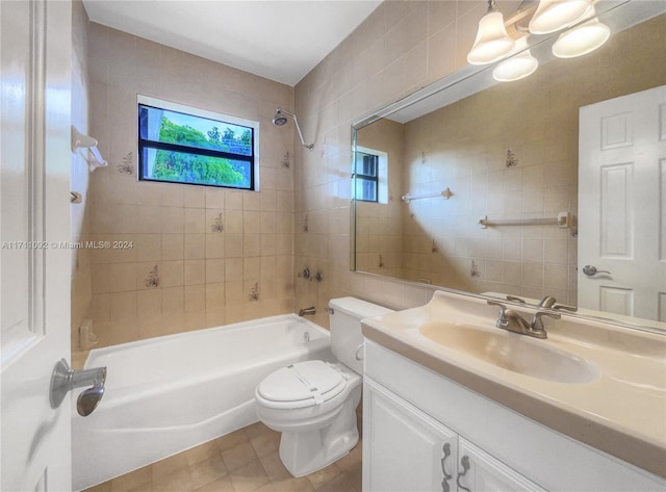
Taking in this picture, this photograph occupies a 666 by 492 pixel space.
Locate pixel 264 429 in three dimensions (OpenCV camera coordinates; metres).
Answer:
(-0.41, 1.10, 1.61)

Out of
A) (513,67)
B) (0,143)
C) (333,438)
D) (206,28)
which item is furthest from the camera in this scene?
(206,28)

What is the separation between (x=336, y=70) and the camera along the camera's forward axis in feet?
6.38

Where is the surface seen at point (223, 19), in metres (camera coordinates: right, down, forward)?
(-0.69, -1.43, 1.68)

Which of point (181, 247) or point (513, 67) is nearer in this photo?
point (513, 67)

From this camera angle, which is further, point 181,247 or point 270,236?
point 270,236

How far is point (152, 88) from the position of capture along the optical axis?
1.89 metres

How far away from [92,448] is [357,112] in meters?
2.29

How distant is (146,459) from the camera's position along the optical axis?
4.42 feet

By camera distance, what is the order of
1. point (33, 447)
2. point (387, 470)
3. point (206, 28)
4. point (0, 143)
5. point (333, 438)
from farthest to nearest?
point (206, 28)
point (333, 438)
point (387, 470)
point (33, 447)
point (0, 143)

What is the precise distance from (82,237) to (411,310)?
1885 mm

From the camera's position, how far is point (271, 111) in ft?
7.70

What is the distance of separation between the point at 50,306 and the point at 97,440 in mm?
1309

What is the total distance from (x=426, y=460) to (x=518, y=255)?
31.2 inches

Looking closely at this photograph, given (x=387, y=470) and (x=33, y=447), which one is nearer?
(x=33, y=447)

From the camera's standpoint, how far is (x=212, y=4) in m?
1.57

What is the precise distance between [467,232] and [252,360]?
141cm

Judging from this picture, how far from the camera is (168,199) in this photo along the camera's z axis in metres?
1.97

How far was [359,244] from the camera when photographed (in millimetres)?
1812

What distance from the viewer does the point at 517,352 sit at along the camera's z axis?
874 millimetres

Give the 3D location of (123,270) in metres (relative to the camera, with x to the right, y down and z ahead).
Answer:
(-1.44, 0.17, 1.84)

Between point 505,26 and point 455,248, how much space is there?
2.92ft

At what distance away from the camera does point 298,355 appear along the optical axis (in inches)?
68.2
